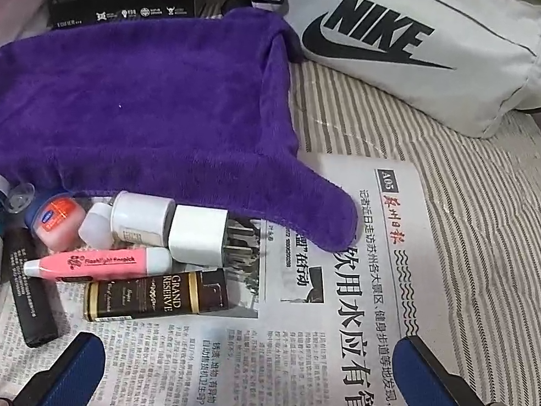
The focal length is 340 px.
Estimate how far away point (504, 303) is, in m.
0.185
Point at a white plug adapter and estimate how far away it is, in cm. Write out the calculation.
Location: (200, 234)
Edges: (194, 264), (200, 207)
Span in the image = √((200 − 194)² + (264 − 207)²) = 57 px
Actual span ≈ 3.1 cm
Depth = focal length × actual span / span in the image = 340 × 3.1 / 57 = 18.5 cm
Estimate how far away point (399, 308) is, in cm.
17.9
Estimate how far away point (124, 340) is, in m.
0.167
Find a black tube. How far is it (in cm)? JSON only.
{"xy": [33, 299], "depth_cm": 16.1}
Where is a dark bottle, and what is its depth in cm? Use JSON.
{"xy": [156, 297], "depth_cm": 17.0}
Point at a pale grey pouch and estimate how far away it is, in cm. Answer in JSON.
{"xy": [417, 13], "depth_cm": 21.0}
